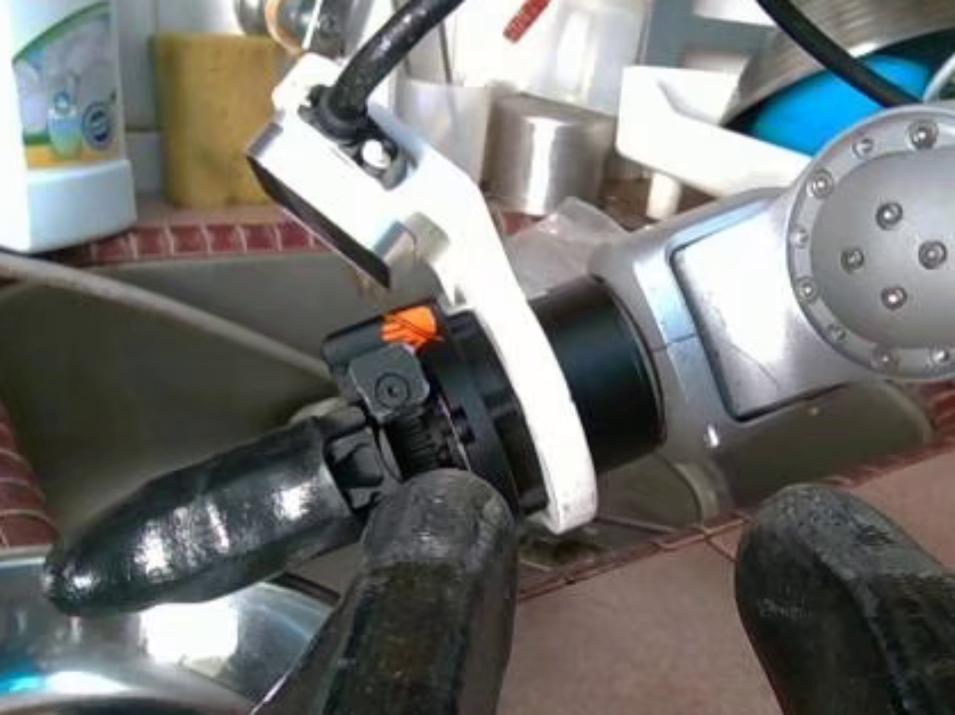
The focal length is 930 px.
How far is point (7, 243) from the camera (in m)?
0.42
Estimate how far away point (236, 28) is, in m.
0.52
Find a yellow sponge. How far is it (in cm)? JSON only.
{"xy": [215, 76], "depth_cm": 49.6}
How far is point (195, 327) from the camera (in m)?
0.48
